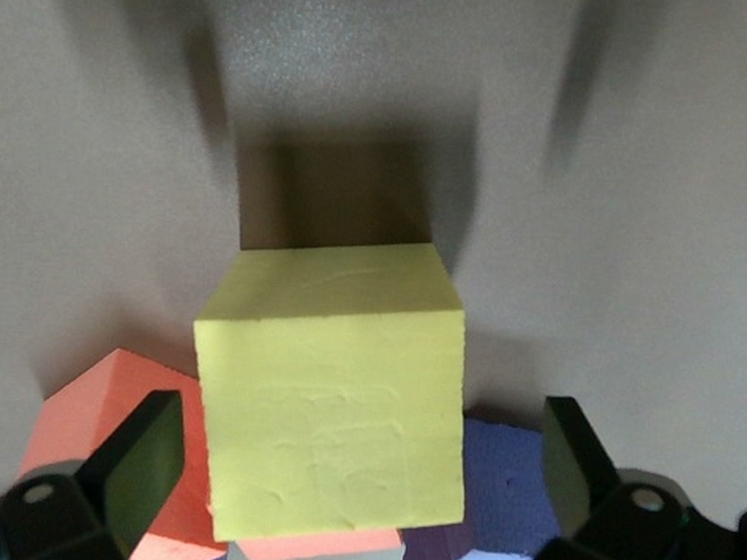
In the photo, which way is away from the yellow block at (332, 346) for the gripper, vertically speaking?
down
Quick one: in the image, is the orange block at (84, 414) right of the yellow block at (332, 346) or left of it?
left
